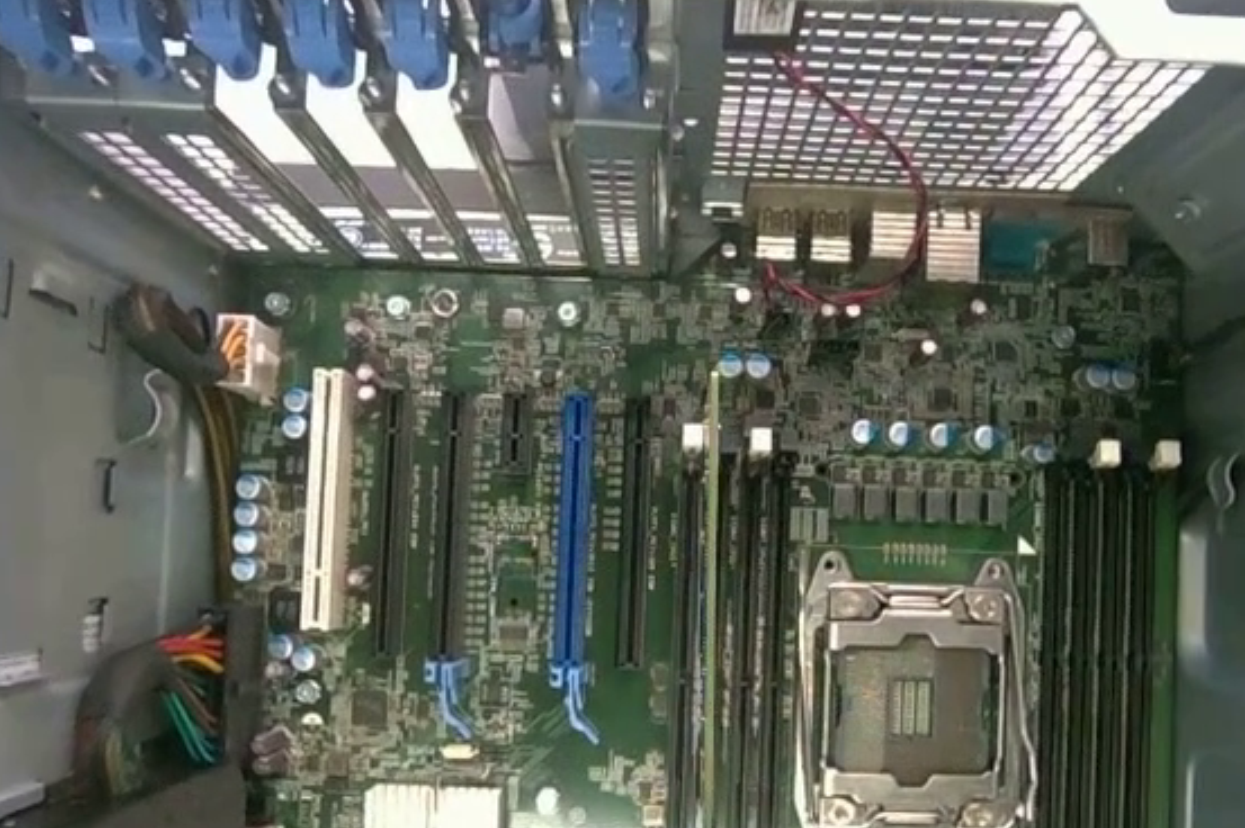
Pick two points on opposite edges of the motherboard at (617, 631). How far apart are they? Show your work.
Actual size ≈ 30.3 cm
Edges: (276, 635), (1172, 626)
Size in the image = √((1172 - 276)² + (635 - 626)²) = 896 px
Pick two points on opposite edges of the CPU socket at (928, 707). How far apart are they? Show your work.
Actual size ≈ 7.6 cm
Edges: (800, 704), (1025, 710)
Size in the image = √((1025 - 800)² + (710 - 704)²) = 225 px
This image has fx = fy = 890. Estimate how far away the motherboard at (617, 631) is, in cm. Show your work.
Depth = focal length · actual size / size in the image = 890 · 30.3 / 896 = 30.1 cm
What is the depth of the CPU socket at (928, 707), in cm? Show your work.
Depth = focal length · actual size / size in the image = 890 · 7.6 / 225 = 30.1 cm
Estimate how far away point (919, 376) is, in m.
0.304
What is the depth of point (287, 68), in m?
0.193
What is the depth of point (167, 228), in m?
0.264
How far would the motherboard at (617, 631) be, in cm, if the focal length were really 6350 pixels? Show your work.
Depth = focal length · actual size / size in the image = 6350 · 30.3 / 896 = 214.7 cm
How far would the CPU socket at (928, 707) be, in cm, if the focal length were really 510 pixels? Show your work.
Depth = focal length · actual size / size in the image = 510 · 7.6 / 225 = 17.2 cm
